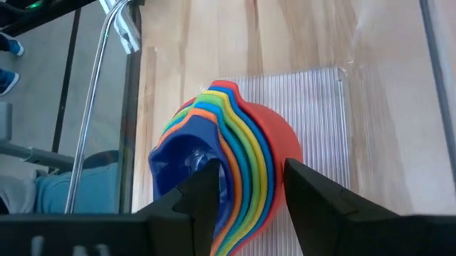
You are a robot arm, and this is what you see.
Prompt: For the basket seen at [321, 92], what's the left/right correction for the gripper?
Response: Right by 60 millimetres.

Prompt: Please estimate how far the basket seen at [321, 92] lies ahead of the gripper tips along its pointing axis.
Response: 84 millimetres.

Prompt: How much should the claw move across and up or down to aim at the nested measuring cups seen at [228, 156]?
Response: Left by 12 millimetres and up by 9 millimetres.

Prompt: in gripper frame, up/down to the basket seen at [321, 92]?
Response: Up by 19 millimetres.

